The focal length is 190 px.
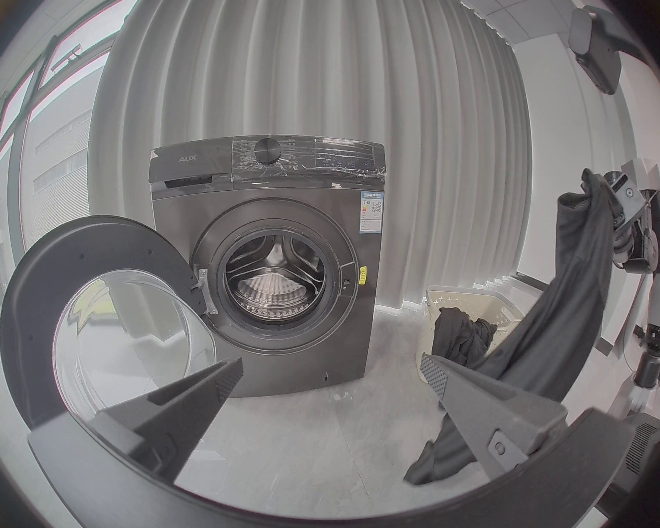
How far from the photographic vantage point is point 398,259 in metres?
1.09

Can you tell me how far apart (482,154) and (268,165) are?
4.972 feet

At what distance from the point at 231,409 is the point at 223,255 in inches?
22.43

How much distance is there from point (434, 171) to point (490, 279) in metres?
1.30

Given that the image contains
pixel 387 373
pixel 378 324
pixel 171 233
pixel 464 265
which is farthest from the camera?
pixel 464 265

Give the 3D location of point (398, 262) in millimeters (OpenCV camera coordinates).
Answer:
(409, -8, 1101)

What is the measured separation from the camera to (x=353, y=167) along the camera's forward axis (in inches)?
16.60

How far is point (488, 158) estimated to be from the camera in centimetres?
104.3

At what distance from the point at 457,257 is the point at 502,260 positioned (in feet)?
2.62

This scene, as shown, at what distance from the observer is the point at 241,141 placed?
1.143 ft

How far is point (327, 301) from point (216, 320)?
0.32m

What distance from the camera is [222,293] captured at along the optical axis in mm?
450

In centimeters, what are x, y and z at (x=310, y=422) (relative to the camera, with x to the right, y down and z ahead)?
(-6.5, 53.6, 52.3)

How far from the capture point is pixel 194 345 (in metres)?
0.32

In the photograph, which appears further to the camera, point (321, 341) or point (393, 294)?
point (393, 294)

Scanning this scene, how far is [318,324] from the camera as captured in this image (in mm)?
554

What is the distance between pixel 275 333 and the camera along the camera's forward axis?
53.0 centimetres

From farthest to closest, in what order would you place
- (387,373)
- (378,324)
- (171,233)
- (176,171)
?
(378,324)
(387,373)
(171,233)
(176,171)

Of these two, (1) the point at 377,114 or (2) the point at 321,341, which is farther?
(1) the point at 377,114

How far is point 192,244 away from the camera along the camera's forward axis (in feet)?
1.27

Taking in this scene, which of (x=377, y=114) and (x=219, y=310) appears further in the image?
(x=377, y=114)

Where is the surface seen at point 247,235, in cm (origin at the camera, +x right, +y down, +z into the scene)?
(-19.4, -6.7, 42.2)

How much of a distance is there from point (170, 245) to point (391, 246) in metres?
1.03
